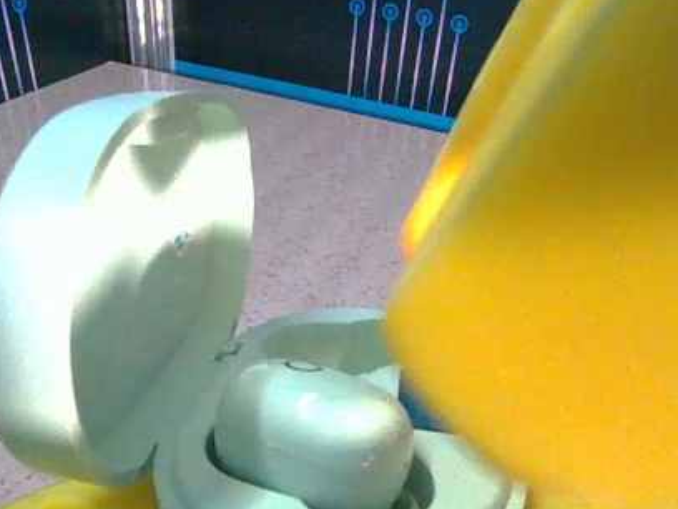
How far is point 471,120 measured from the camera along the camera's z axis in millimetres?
74

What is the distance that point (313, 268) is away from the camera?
42.1 centimetres

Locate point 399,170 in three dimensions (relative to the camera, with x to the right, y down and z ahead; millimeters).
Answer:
(52, -72, 553)

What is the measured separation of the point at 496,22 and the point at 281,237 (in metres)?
0.339

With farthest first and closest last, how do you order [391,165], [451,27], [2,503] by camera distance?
[451,27]
[391,165]
[2,503]

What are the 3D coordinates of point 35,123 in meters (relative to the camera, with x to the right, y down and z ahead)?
(-0.276, -0.119, 0.582)

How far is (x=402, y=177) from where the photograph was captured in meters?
0.544

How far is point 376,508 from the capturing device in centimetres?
6.2

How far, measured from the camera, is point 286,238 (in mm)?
450

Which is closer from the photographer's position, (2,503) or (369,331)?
(369,331)

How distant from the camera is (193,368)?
0.289 ft

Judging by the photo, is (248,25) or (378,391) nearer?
(378,391)

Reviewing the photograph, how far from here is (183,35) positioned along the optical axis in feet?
2.536

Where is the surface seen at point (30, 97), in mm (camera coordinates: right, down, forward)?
(-307, -156, 636)

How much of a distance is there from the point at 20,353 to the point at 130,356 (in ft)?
0.091

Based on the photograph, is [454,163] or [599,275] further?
[454,163]

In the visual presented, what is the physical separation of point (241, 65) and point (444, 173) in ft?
2.405

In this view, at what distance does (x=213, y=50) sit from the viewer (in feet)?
2.517

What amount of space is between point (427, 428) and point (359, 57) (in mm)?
671

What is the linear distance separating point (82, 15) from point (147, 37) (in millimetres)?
87

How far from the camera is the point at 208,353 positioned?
9.3 cm

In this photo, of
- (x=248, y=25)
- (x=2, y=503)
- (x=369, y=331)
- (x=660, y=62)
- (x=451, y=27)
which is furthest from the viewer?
(x=248, y=25)
